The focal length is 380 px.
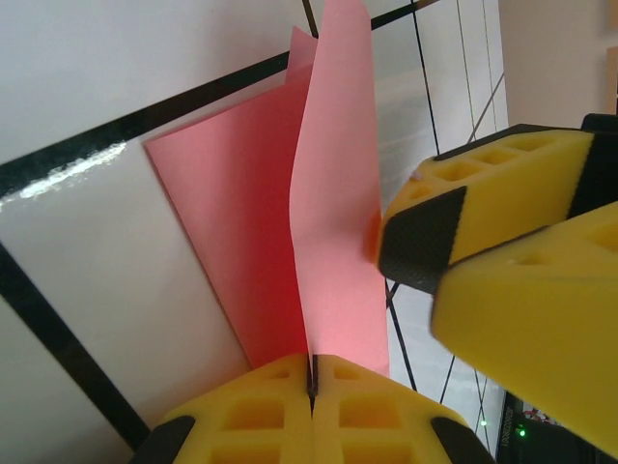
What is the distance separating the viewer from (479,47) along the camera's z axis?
0.319 m

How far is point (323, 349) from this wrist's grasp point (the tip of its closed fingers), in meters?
0.013

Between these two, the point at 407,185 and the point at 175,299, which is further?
the point at 407,185

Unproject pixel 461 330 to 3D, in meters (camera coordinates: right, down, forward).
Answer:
(0.027, 0.017, 0.066)

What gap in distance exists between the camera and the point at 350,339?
0.381 feet

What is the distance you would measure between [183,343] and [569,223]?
0.248ft

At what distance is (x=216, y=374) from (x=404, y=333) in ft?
0.367

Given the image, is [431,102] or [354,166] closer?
[354,166]

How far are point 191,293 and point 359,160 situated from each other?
6.0cm

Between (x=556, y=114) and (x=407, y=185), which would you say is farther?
(x=556, y=114)

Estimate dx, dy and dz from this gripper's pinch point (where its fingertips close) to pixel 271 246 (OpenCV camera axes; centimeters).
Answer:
(-1.0, -3.1, 0.3)

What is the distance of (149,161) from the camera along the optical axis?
7.0 centimetres

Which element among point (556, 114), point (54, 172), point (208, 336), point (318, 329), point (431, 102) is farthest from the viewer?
point (556, 114)

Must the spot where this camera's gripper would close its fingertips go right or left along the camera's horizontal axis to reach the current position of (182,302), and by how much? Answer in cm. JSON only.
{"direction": "left", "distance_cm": 2.6}

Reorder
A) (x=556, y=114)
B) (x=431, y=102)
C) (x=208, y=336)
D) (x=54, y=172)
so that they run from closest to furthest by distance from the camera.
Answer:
(x=54, y=172) < (x=208, y=336) < (x=431, y=102) < (x=556, y=114)

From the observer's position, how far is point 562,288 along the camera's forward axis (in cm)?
5.5

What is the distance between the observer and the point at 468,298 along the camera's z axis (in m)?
0.064

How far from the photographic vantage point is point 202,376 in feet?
0.262

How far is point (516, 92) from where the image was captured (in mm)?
496

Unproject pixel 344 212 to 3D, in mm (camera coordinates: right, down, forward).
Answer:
(10, -6, 106)

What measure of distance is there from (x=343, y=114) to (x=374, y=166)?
19 mm

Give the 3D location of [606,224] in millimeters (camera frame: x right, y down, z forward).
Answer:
(51, -2, 65)

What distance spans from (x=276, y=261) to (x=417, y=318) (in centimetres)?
11.5

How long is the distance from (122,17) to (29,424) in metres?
0.066

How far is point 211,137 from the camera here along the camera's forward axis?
0.082m

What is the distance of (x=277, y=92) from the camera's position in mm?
99

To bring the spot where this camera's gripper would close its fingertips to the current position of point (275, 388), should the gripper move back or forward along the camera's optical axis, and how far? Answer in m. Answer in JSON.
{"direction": "back", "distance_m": 0.021}
